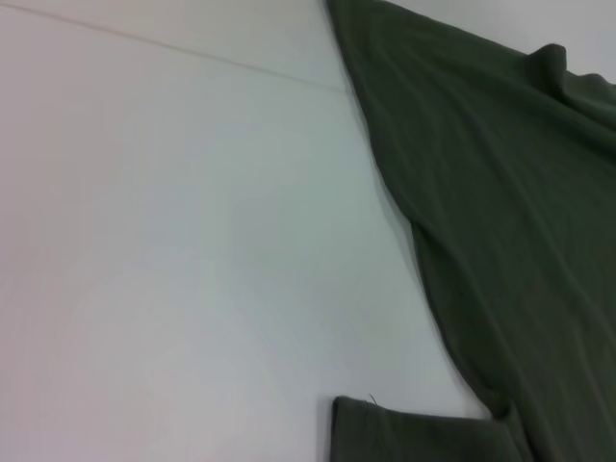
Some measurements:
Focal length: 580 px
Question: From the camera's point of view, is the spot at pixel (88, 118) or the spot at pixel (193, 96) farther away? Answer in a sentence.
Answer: Between the spot at pixel (193, 96) and the spot at pixel (88, 118), the greater distance from the camera belongs to the spot at pixel (193, 96).

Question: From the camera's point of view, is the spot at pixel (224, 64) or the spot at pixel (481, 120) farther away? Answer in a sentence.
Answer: Between the spot at pixel (481, 120) and the spot at pixel (224, 64), the greater distance from the camera belongs to the spot at pixel (481, 120).

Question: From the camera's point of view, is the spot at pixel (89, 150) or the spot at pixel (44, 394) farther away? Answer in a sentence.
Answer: Between the spot at pixel (44, 394) and the spot at pixel (89, 150), the greater distance from the camera belongs to the spot at pixel (89, 150).

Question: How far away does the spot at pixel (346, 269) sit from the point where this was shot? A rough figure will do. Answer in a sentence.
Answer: From the viewpoint of this photo, the spot at pixel (346, 269) is 31 cm away.

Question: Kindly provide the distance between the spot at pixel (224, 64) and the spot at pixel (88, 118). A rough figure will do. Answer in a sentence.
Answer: The vector from the spot at pixel (224, 64) to the spot at pixel (88, 118) has a length of 11 cm.

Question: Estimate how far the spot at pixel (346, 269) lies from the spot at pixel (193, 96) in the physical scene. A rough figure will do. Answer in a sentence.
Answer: The segment joining the spot at pixel (193, 96) and the spot at pixel (346, 269) has a length of 14 cm.

